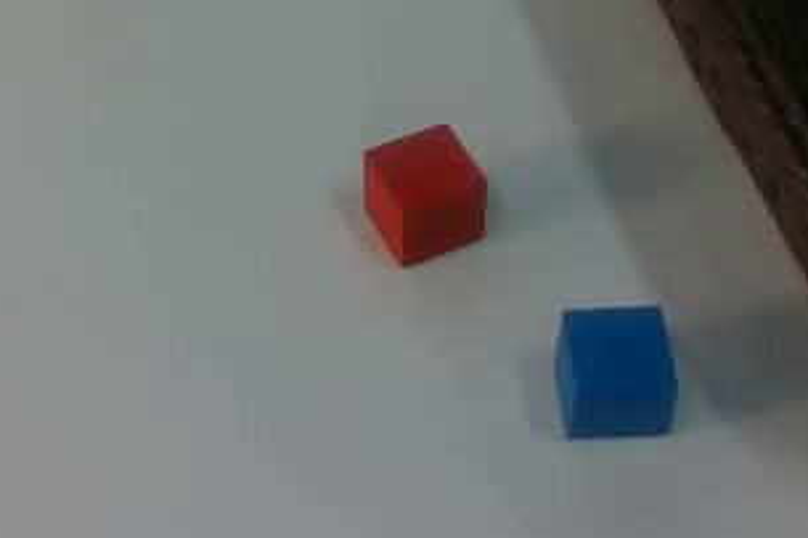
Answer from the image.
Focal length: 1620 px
The real width of the blue block at pixel [615, 372] is roughly 3 centimeters.
The red block at pixel [425, 197] and the blue block at pixel [615, 372] sit about 8 centimeters from each other.
The real-world width of the red block at pixel [425, 197] is close to 4 centimeters.
The camera depth at the basket is 47 centimeters.
